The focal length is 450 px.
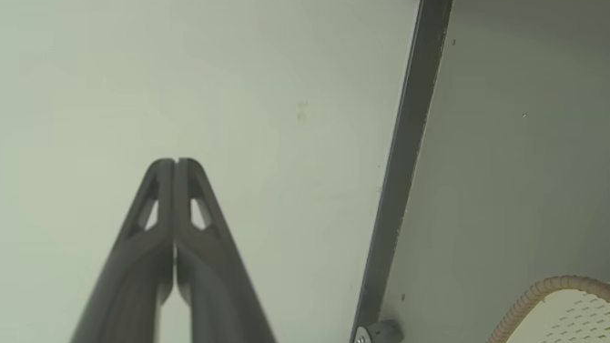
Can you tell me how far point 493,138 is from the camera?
64.8 centimetres

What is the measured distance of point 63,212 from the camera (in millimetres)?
597

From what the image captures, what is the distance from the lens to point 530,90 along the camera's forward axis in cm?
58.9

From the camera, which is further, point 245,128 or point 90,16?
point 245,128

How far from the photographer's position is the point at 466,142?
2.276 feet

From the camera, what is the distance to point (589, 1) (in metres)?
0.509

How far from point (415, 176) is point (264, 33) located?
36.4 centimetres

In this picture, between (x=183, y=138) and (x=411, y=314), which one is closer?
(x=183, y=138)

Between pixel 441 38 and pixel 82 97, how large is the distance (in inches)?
19.85

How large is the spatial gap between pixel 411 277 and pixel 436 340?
0.104 metres

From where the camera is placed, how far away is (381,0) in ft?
2.051

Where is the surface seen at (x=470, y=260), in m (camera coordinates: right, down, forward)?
(0.229, 0.127, 0.717)

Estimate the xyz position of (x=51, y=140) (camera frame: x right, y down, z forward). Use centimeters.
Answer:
(-33.3, -4.1, 54.1)

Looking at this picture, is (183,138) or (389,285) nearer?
(183,138)

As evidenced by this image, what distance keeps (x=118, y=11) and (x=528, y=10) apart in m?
0.473

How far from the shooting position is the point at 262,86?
62.3 cm

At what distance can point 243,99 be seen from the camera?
0.620m

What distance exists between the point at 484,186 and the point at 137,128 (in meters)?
0.475

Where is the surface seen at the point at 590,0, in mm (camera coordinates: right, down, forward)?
(275, -169, 507)

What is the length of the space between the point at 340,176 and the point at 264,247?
17.3 cm

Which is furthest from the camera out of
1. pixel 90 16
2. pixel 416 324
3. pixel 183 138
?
pixel 416 324

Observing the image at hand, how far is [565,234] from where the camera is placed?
57.4 centimetres

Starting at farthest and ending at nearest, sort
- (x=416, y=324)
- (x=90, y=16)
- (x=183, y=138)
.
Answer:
1. (x=416, y=324)
2. (x=183, y=138)
3. (x=90, y=16)
